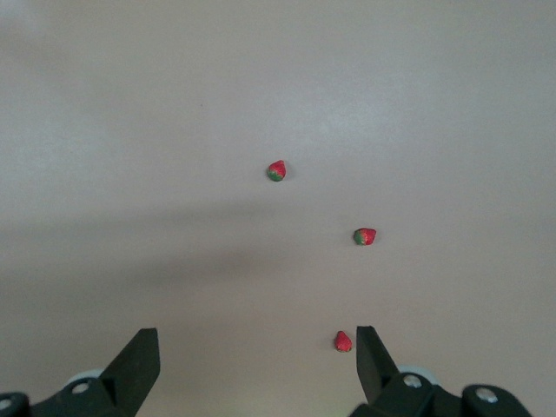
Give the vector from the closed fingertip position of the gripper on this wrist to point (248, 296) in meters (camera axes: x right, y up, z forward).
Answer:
(-0.050, -0.104, 0.470)

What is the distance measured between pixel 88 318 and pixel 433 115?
738 millimetres

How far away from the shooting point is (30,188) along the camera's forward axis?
60.3 centimetres

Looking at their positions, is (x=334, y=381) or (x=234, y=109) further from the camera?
(x=334, y=381)

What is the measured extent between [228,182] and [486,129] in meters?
0.46

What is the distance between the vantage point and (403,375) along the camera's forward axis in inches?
4.30

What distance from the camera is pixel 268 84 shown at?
22.49 inches

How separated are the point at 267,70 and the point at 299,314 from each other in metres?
0.44

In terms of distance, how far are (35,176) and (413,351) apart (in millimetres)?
779

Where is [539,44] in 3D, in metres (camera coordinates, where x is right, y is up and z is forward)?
(0.427, 0.273, 0.551)

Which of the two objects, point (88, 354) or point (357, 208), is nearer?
point (357, 208)

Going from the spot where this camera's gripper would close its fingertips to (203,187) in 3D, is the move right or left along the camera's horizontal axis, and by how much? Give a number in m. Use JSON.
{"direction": "left", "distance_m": 0.126}

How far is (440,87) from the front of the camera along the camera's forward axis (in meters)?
0.57

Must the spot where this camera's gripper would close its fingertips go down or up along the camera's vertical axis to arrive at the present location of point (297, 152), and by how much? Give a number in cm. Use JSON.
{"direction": "up", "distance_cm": 16.0}

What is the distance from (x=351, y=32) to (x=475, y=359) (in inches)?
25.60

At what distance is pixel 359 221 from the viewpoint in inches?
23.99

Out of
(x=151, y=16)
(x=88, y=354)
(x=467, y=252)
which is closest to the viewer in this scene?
(x=151, y=16)

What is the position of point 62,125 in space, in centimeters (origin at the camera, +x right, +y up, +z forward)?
(-38.3, 14.8, 58.5)

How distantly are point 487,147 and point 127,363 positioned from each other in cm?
64.4

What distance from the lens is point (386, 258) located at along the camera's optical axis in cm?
62.0

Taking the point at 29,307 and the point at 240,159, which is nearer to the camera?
the point at 240,159

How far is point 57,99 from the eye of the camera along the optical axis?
57.7 cm

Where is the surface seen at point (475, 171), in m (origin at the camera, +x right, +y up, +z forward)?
(0.345, 0.068, 0.589)

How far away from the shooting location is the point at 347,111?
0.58 m

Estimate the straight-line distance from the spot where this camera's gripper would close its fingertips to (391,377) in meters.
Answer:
0.07

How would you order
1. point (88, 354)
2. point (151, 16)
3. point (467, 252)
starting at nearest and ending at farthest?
point (151, 16) → point (467, 252) → point (88, 354)

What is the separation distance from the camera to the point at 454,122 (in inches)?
22.67
